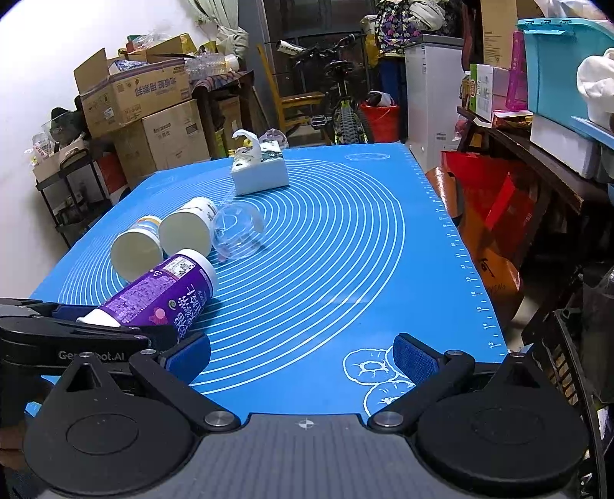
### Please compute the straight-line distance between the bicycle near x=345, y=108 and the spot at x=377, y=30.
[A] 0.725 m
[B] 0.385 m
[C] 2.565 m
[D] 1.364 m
D

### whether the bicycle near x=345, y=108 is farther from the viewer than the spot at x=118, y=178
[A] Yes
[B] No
B

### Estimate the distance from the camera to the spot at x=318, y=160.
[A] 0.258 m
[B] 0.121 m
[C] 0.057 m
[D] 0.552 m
D

